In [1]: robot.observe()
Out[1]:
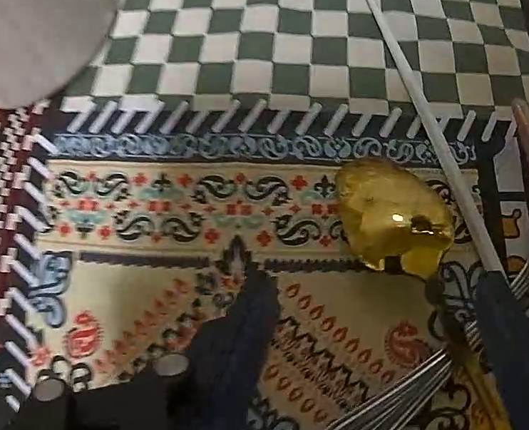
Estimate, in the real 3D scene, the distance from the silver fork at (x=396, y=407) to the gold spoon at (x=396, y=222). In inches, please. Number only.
2.4
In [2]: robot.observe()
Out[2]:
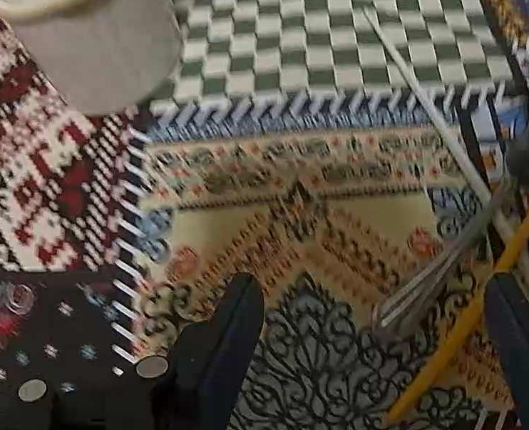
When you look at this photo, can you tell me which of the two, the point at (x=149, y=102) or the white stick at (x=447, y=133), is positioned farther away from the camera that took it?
point at (x=149, y=102)
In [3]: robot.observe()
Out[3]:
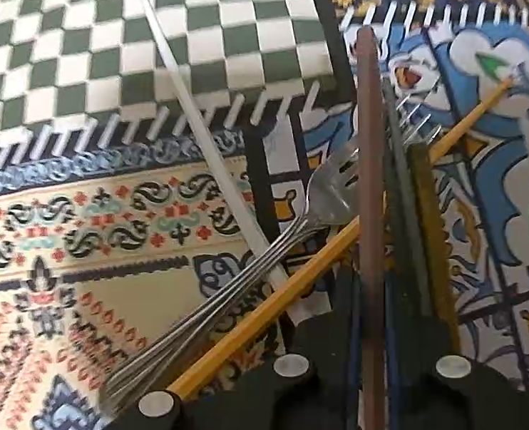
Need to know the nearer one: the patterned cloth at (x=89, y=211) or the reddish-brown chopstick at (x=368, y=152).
reddish-brown chopstick
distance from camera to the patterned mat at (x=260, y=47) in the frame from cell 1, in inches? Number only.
6.6
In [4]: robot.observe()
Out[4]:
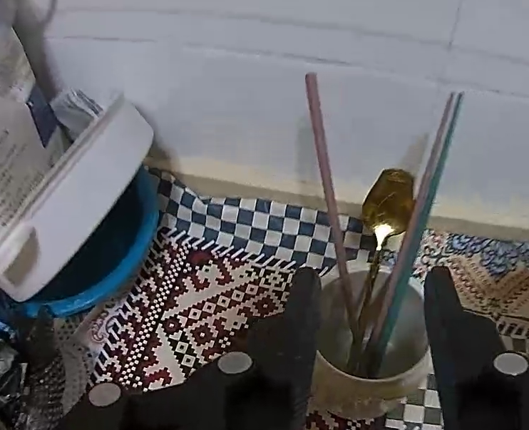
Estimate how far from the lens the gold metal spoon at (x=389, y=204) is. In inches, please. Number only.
10.5
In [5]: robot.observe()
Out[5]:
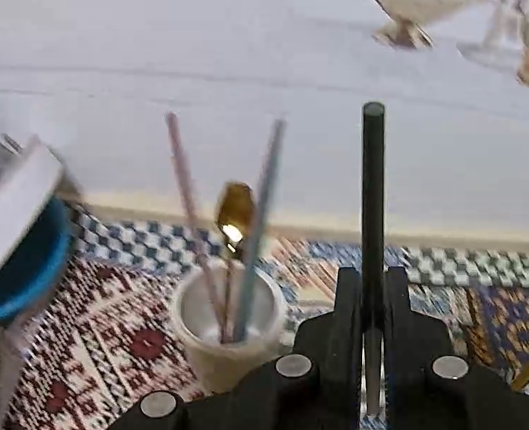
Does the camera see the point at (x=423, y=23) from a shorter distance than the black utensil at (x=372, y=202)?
no
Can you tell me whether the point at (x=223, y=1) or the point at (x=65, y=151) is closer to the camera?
point at (x=223, y=1)
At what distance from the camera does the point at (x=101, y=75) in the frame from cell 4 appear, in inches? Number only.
15.2
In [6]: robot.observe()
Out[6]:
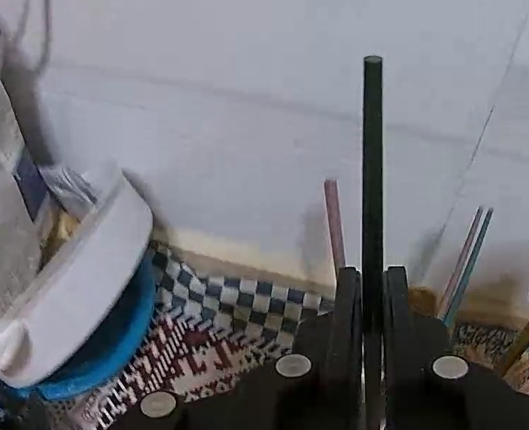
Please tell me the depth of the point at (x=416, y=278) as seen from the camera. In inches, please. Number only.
14.5
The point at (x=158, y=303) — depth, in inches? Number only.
15.9
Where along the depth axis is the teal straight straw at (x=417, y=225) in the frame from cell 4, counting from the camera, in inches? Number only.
10.4
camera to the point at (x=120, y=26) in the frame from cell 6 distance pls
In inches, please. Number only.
11.1
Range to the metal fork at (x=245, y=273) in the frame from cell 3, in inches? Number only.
6.1
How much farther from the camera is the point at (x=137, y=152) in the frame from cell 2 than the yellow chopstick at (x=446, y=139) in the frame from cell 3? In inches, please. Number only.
2.5
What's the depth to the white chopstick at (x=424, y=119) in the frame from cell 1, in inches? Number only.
6.0
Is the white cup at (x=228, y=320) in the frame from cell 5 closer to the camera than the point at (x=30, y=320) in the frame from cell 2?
no
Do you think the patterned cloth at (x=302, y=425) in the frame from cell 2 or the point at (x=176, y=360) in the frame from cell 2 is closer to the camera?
point at (x=176, y=360) in the frame from cell 2
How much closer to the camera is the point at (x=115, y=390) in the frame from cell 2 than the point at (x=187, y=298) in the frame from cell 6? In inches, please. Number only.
12.9
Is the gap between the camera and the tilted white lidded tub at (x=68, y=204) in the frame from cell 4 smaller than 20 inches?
yes
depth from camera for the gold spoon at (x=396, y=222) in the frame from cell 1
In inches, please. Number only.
5.2
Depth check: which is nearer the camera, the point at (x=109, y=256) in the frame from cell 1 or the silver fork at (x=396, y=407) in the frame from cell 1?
silver fork at (x=396, y=407) in the frame from cell 1
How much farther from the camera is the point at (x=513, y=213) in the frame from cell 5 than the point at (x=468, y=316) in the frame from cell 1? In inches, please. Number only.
12.9
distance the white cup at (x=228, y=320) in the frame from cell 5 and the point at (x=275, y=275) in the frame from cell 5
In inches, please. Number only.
4.8
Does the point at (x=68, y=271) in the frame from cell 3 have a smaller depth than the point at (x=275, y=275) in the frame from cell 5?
yes
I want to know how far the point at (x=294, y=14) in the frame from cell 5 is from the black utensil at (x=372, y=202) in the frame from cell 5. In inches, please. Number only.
10.4
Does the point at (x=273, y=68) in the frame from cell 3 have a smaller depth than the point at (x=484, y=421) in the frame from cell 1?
no
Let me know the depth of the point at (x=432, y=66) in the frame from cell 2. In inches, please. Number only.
8.8
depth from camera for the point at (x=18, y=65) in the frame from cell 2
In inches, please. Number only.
10.6
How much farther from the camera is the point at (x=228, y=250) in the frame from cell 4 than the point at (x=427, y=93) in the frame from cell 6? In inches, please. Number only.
6.6
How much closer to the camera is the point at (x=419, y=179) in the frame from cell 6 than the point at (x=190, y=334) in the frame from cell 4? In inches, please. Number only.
2.5
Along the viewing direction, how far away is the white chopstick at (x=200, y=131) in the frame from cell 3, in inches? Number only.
6.4
